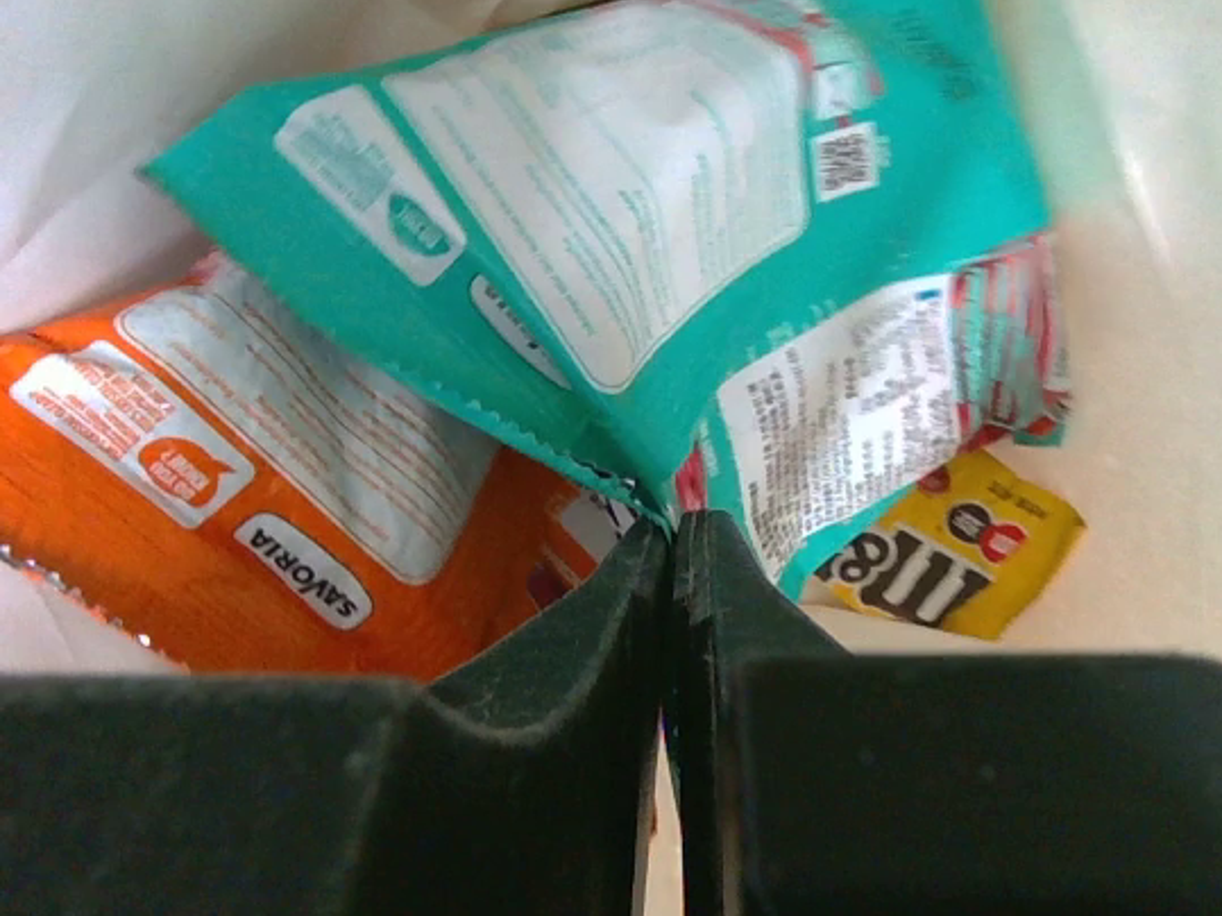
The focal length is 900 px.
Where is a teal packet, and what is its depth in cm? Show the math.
Position in the image: (613, 168)
Opposite edges: (557, 19), (674, 506)
Apparent size = sqrt((674 - 557)^2 + (506 - 19)^2) = 501 px
True size ≈ 8.9 cm
Distance = focal length * true size / apparent size = 900 * 8.9 / 501 = 16.0 cm
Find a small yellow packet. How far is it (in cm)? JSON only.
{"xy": [964, 543], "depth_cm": 24.5}
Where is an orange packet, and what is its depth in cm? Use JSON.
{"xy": [250, 486], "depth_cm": 13.8}
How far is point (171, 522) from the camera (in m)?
0.133
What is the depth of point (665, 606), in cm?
11.7
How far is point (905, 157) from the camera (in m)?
0.182
